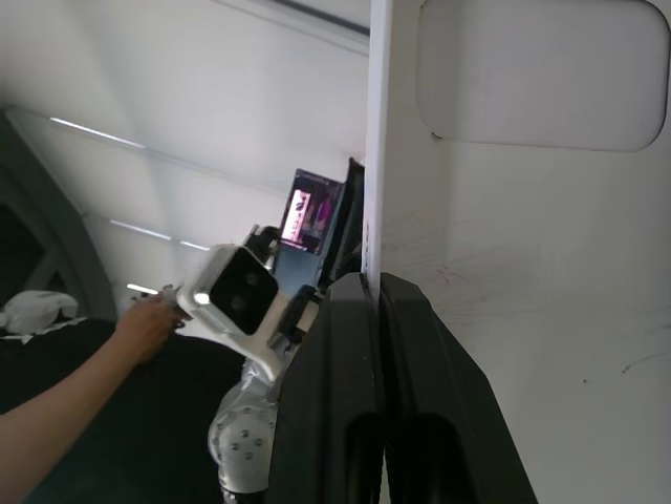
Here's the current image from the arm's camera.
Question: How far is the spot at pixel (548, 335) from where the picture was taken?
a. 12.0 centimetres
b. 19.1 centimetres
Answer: a. 12.0 centimetres

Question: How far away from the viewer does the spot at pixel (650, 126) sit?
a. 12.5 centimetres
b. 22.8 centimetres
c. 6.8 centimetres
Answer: a. 12.5 centimetres

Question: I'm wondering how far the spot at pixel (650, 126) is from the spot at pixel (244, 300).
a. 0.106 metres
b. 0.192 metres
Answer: b. 0.192 metres

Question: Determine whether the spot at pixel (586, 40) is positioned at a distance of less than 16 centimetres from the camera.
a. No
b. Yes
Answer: b. Yes

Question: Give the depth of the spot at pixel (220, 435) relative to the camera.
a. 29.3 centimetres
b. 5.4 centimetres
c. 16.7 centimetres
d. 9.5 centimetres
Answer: a. 29.3 centimetres

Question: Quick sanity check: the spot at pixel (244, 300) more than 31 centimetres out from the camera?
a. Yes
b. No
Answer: b. No

